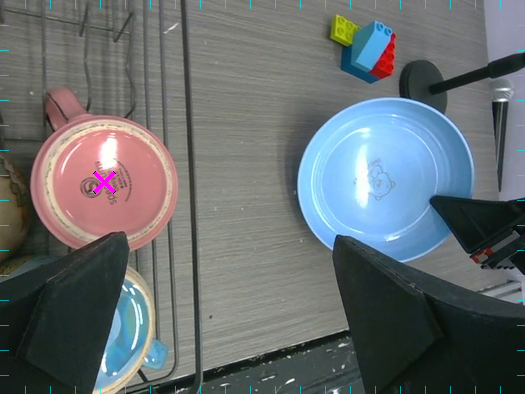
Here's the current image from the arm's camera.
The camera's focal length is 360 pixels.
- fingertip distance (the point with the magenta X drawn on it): 0.10 m
